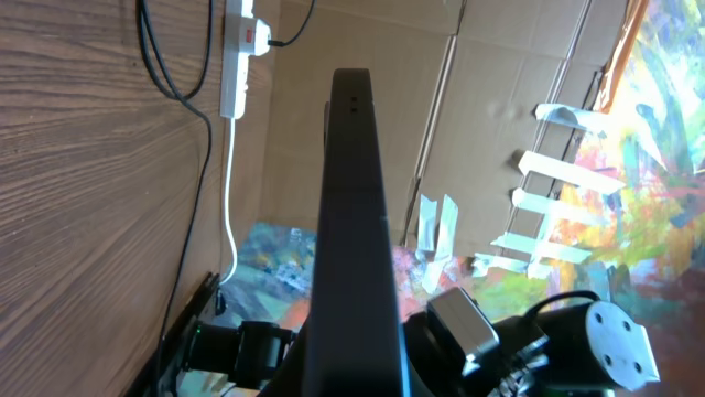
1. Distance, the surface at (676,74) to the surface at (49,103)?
1.32 m
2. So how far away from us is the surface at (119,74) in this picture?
0.30 m
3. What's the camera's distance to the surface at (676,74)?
0.96 m
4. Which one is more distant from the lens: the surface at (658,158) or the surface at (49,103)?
the surface at (658,158)
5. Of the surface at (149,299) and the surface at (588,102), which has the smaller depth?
the surface at (149,299)
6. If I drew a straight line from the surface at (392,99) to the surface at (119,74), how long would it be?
0.75 m
